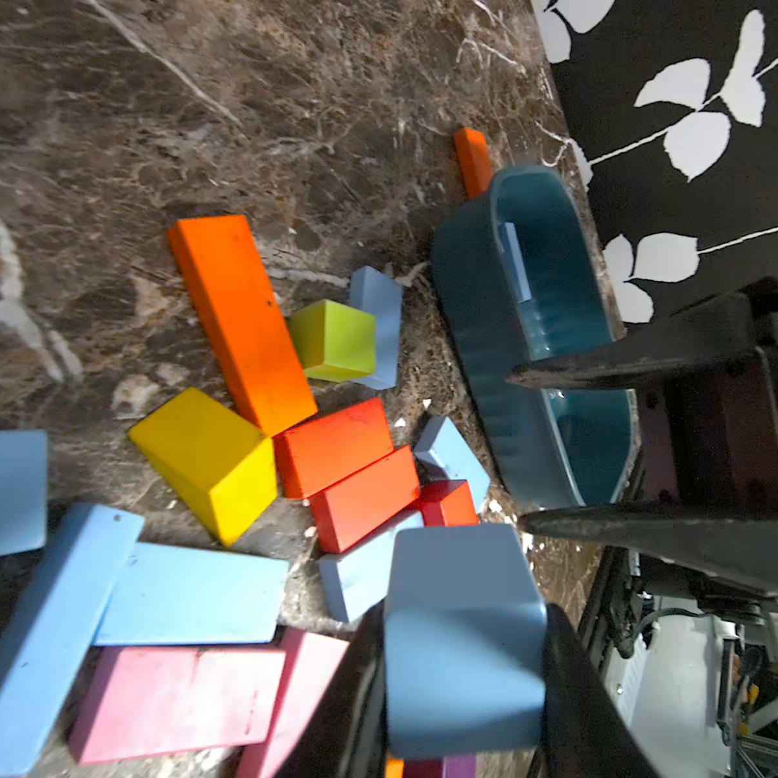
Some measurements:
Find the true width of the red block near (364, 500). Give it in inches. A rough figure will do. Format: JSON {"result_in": 1}
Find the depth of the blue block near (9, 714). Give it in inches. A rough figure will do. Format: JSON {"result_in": 4}
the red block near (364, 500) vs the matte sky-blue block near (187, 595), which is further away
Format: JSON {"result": "red block"}
